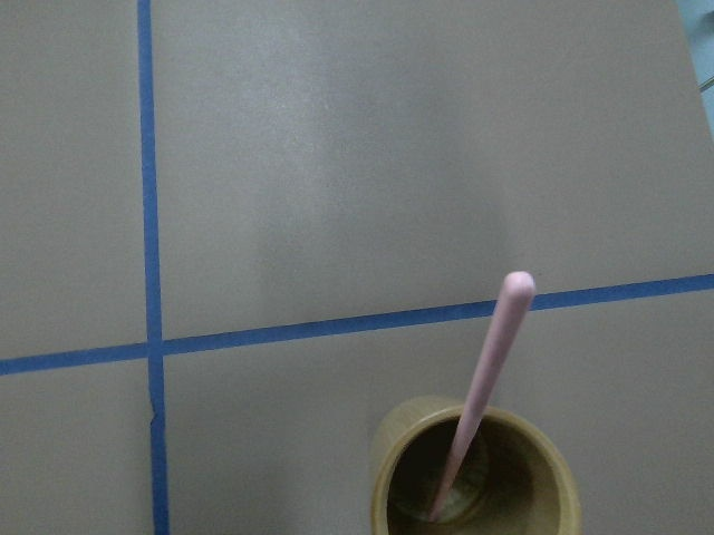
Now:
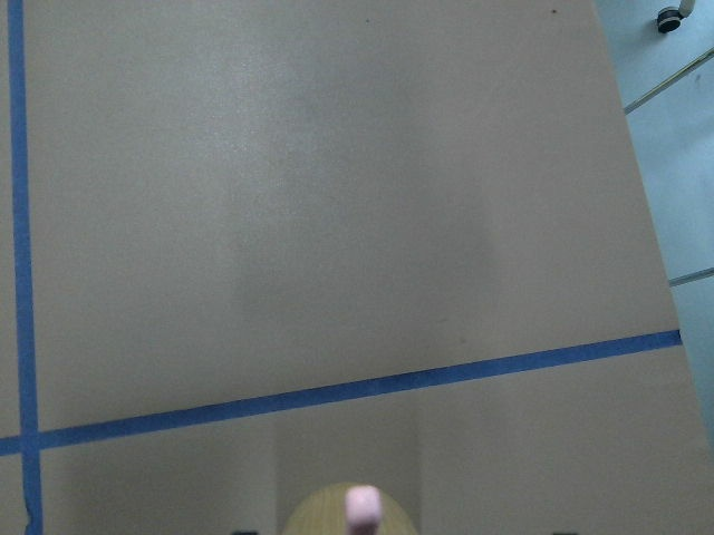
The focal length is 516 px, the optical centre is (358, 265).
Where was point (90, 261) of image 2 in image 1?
[207, 196]
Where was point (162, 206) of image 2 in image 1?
[268, 150]
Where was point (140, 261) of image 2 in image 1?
[249, 197]
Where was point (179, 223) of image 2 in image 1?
[283, 165]
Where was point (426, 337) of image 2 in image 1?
[504, 270]
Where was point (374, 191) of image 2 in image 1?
[457, 139]
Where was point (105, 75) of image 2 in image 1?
[219, 36]
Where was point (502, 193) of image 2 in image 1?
[576, 143]
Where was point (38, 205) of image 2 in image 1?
[162, 147]
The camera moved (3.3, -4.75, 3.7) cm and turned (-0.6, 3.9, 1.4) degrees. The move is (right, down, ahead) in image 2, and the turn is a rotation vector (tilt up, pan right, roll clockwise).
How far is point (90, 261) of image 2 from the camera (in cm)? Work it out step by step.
Match in image 1: (207, 196)
Lens distortion: small
Without the rotation = (207, 196) rotated by (0.6, -3.9, -1.4) degrees = (166, 193)
Shift in x = 166 - 90 = 76 px
Pixels from centre = 166 - 358 = -192 px
Depth = (focal length * move right - pixels from centre * move ahead) / shift = (516 * 3.3 - (-192) * 3.7) / 76 = (1702.8 - (-710.4)) / 76 = 2413.2 / 76 = 31.8 cm
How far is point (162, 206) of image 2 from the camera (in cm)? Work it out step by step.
Match in image 1: (268, 150)
Lens distortion: small
Without the rotation = (268, 150) rotated by (0.6, -3.9, -1.4) degrees = (228, 145)
Shift in x = 228 - 162 = 66 px
Pixels from centre = 228 - 358 = -130 px
Depth = (focal length * move right - pixels from centre * move ahead) / shift = (516 * 3.3 - (-130) * 3.7) / 66 = (1702.8 - (-481)) / 66 = 2183.8 / 66 = 33.1 cm
